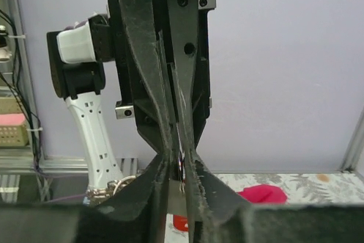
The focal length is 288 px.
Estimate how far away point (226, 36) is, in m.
0.76
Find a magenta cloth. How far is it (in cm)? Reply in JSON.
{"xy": [263, 194], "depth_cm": 69.8}
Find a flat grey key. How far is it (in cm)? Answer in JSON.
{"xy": [177, 193], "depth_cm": 16.2}
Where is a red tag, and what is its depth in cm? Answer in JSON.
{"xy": [179, 222], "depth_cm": 67.9}
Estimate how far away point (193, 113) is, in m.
0.23
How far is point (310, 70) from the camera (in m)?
0.83
